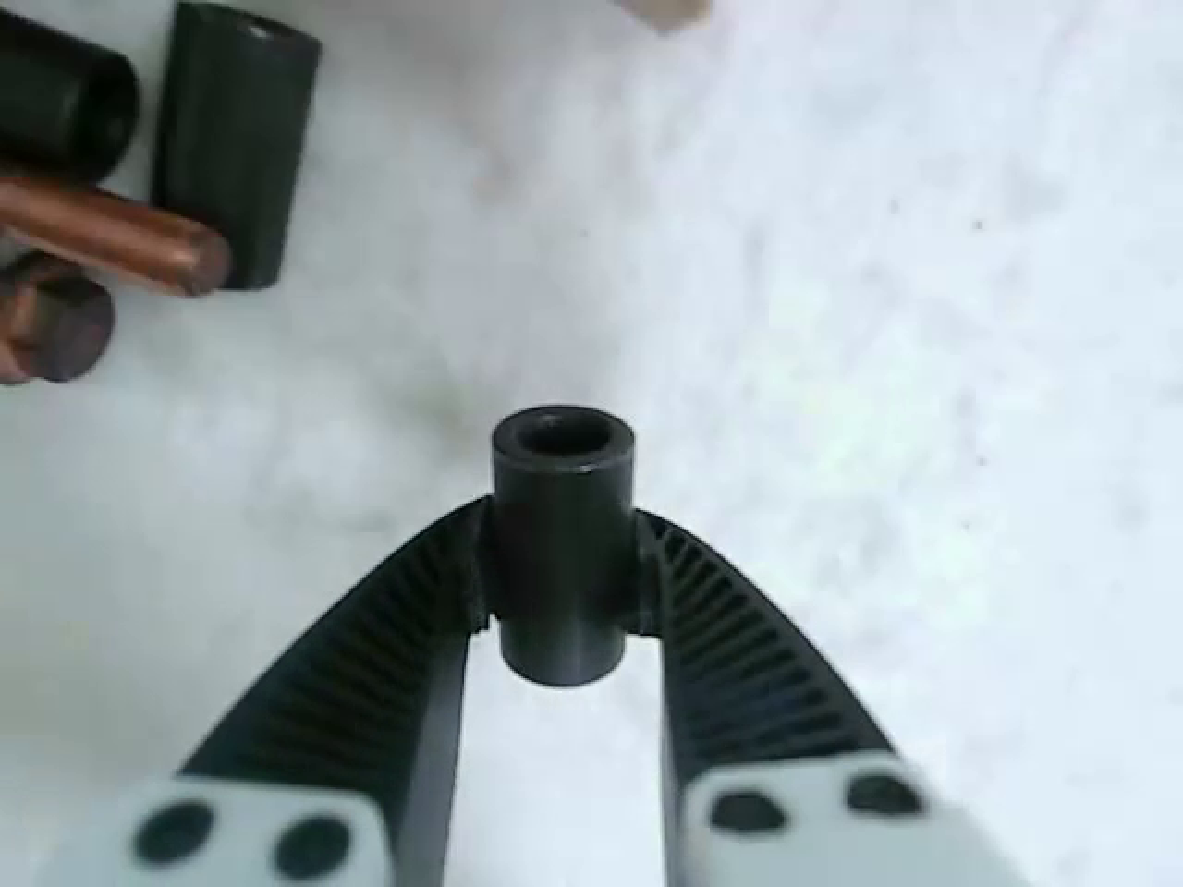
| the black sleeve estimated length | 4 centimetres |
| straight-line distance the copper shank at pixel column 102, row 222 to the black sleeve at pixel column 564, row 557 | 7 centimetres |
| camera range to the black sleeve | 11 centimetres |
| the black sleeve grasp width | 2 centimetres |
